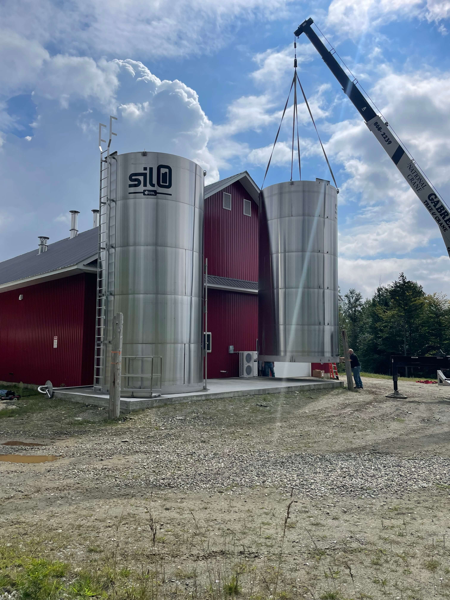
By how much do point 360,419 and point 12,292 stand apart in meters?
17.4

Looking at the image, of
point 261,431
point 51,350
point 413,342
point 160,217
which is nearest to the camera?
point 261,431

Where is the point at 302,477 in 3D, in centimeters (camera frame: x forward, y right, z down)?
(718, 121, 277)

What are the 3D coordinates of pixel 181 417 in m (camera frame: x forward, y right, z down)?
(11.76, -1.12, 2.99)

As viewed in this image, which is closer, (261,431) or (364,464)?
(364,464)

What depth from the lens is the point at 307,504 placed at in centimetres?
595

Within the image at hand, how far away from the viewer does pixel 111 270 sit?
579 inches

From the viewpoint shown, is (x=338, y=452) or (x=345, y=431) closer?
(x=338, y=452)

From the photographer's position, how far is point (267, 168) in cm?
2086

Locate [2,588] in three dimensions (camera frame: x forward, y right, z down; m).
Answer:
(3.69, -1.79, 2.31)

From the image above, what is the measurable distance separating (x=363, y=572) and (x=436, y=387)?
18949mm

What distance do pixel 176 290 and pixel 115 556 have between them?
10649 mm

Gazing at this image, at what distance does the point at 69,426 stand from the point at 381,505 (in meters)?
8.00

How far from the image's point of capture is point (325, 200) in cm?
1939

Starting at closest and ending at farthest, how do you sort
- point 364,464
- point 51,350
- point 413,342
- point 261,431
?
point 364,464 < point 261,431 < point 51,350 < point 413,342

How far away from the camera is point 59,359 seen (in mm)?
18375

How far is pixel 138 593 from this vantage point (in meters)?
3.63

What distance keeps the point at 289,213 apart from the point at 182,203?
5854 millimetres

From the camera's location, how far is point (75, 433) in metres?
10.6

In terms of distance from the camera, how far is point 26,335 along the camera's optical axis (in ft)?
67.9

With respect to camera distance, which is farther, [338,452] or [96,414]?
[96,414]

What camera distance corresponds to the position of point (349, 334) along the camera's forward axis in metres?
70.1

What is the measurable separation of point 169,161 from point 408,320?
44793 millimetres
